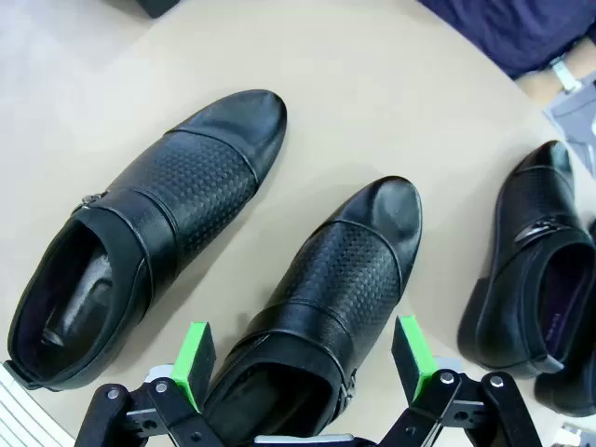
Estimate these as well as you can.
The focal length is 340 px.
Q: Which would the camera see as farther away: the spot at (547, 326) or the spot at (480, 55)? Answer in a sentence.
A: Of the spot at (547, 326) and the spot at (480, 55), the one sitting further away is the spot at (480, 55).
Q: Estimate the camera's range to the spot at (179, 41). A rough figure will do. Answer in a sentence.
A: The photo places the spot at (179, 41) at a depth of 28 cm.
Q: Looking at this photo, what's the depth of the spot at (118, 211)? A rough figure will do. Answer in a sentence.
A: The distance between the camera and the spot at (118, 211) comes out to 16 cm.
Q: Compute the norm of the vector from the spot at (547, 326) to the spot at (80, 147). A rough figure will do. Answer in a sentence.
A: The Euclidean distance from the spot at (547, 326) to the spot at (80, 147) measures 42 cm.
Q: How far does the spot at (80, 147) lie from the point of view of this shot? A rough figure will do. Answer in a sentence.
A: In this image, the depth of the spot at (80, 147) is roughly 25 cm.
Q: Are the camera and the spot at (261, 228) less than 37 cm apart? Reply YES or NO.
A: YES
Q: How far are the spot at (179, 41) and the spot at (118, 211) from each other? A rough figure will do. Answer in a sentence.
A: Taking depth into account, the spot at (179, 41) and the spot at (118, 211) are 21 cm apart.
